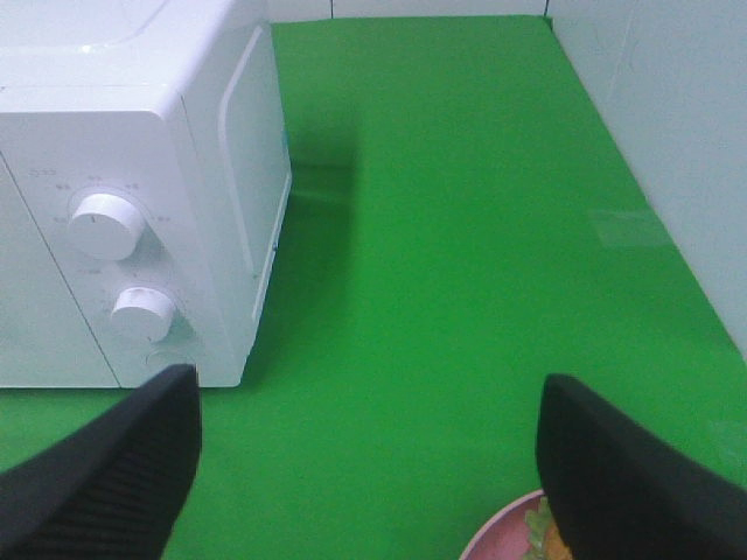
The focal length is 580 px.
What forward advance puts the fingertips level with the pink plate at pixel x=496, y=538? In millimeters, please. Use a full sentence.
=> Ignoring sideways offset, the pink plate at pixel x=496, y=538 is ahead of the fingertips along the gripper's pointing direction by 162 millimeters.
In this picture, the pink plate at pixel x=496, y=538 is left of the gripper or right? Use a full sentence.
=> From the hand's current position, the pink plate at pixel x=496, y=538 is to the right.
